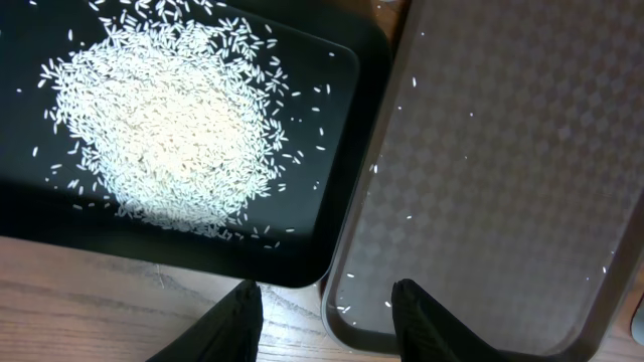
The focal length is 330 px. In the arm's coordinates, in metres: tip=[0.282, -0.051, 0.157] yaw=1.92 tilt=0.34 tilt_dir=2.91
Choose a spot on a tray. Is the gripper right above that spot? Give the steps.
Tray: pixel (41, 219)
Where the gripper would land: (282, 189)
Offset right in the picture ≈ -0.162 m
Offset up in the picture ≈ -0.015 m
Picture right, in the arm's axes = (cos(yaw), sin(yaw)) = (cos(1.92), sin(1.92)) = (-0.342, 0.940)
Picture up, in the arm's axes = (-sin(yaw), cos(yaw)) = (-0.940, -0.342)
Move = offset right × picture right + offset up × picture up = -0.162 × (-0.342, 0.940) + (-0.015) × (-0.940, -0.342) = (0.070, -0.147) m
Target = tip + move = (0.282, -0.051) + (0.070, -0.147) = (0.352, -0.198) m
Length of the move = √(0.070² + (-0.147)²) = 0.163 m
Lined up (within 0.02 m)? 0.163 ≥ 0.02, so no
